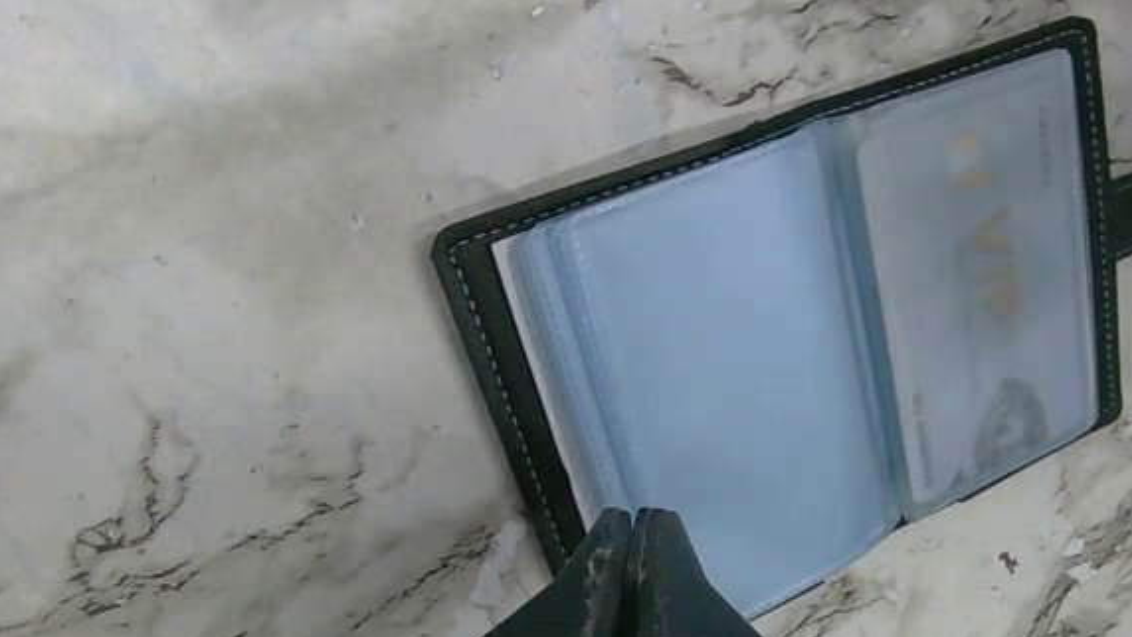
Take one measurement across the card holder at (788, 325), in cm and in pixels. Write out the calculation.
Actual size ≈ 9.8 cm
Edges: (818, 103), (953, 501)
Size in the image = √((953 - 818)² + (501 - 103)²) = 420 px
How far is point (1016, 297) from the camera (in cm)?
19.8
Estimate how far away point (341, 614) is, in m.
0.161
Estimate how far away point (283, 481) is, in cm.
15.0
